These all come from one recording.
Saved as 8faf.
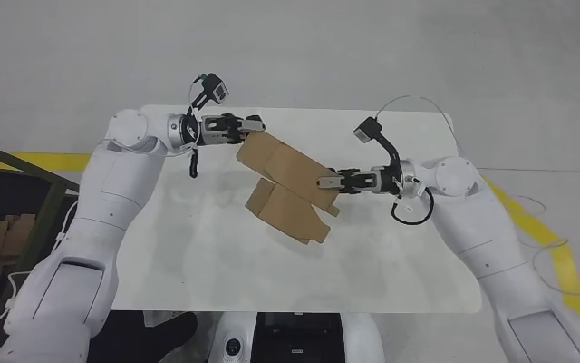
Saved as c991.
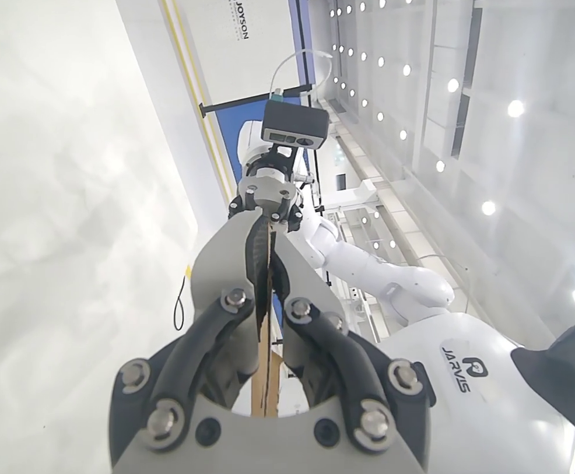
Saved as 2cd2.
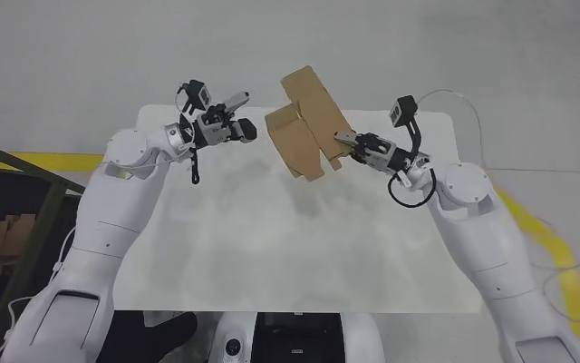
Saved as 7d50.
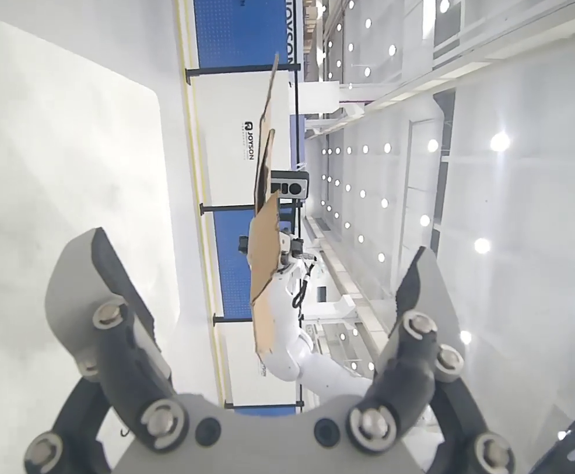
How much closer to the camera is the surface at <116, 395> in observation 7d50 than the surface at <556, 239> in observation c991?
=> 367.7 cm
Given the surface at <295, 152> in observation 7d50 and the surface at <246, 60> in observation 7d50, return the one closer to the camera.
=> The surface at <246, 60> in observation 7d50
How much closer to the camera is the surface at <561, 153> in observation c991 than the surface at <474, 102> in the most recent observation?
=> 111.1 cm
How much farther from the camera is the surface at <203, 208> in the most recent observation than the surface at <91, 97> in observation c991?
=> 276.7 cm
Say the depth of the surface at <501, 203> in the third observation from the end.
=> Roughly 438.4 cm
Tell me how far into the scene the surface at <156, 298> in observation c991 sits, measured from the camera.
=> Roughly 52.1 cm
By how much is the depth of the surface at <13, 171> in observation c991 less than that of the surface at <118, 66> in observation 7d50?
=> 124.9 cm
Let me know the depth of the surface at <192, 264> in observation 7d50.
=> Roughly 284.4 cm
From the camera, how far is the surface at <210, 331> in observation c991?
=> Roughly 7.9 cm
